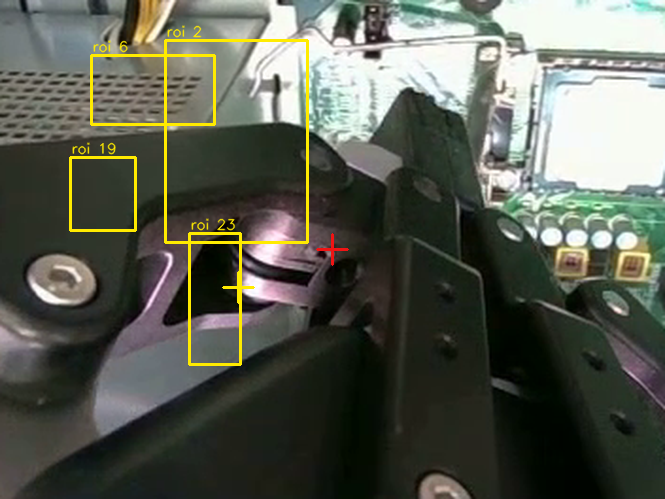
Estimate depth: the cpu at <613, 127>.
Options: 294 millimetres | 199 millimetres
199 millimetres

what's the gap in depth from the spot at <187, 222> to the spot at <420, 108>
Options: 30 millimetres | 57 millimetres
57 millimetres

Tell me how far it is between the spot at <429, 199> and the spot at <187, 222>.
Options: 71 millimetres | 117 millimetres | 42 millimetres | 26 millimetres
42 millimetres

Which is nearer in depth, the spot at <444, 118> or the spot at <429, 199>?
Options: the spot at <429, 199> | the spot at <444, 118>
the spot at <429, 199>

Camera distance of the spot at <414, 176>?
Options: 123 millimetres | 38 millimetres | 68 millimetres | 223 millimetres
123 millimetres

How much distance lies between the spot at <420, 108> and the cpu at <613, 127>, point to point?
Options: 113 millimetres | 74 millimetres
74 millimetres

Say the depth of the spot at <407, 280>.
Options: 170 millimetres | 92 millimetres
92 millimetres

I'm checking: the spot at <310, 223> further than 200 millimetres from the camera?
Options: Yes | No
No

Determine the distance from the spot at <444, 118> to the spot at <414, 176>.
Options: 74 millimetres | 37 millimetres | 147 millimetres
37 millimetres

